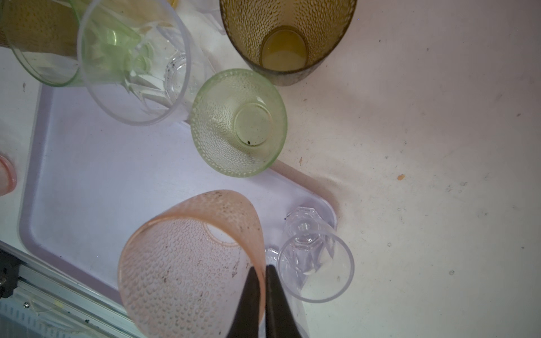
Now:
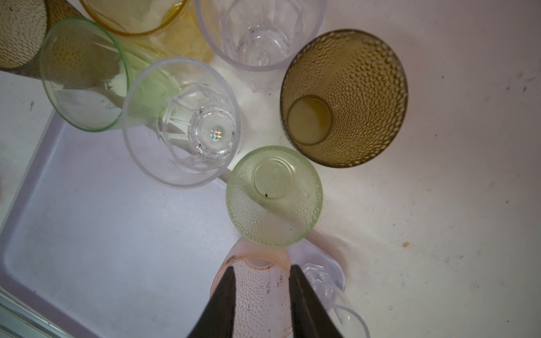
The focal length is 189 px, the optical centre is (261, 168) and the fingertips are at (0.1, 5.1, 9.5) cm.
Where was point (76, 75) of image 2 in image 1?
[45, 39]
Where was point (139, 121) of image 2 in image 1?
[105, 75]
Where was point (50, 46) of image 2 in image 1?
[6, 5]
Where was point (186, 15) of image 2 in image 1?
out of view
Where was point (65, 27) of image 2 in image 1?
out of view
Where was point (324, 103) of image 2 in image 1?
[297, 33]
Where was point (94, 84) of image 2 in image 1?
[65, 48]
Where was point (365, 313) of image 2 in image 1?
[362, 252]
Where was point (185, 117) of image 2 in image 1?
[158, 73]
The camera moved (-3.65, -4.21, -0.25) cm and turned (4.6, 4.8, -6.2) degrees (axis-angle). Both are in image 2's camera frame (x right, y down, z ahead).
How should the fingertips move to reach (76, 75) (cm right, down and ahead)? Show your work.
In image 1: (45, 39)
Lens distortion: small
Without the rotation = (45, 39) rotated by (-4.6, -4.8, 6.2) degrees = (35, 25)
Shift in y = 25 - 75 = -50 px
Pixels from centre = 25 - 168 = -143 px
Depth = (focal length · move down - pixels from centre · move ahead) / shift = (189 · (-4.21) - (-143) · (-0.25)) / (-50) = (-795.69 - 35.75) / (-50) = -831.44 / (-50) = 16.6 cm
Right of the camera ≈ -16.2 cm
Down from the camera ≈ -7.7 cm
Offset = (right, down, depth) - fingertips = (-16.2, -7.7, 16.6) - (0.1, 5.1, 9.5) = (-16.3, -12.8, 7.1) cm
Between the fingers? no
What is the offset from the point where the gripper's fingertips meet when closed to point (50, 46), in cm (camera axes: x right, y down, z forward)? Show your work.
In image 1: (6, 5)
Lens distortion: small
Without the rotation = (6, 5) rotated by (-4.6, -4.8, 6.2) degrees = (-2, -15)
Shift in y = -15 - 46 = -61 px
Pixels from centre = -15 - 168 = -183 px
Depth = (focal length · move down - pixels from centre · move ahead) / shift = (189 · (-4.21) - (-183) · (-0.25)) / (-61) = (-795.69 - 45.75) / (-61) = -841.44 / (-61) = 13.8 cm
Right of the camera ≈ -15.5 cm
Down from the camera ≈ -8.4 cm
Offset = (right, down, depth) - fingertips = (-15.5, -8.4, 13.8) - (0.1, 5.1, 9.5) = (-15.6, -13.5, 4.3) cm
Between the fingers? no
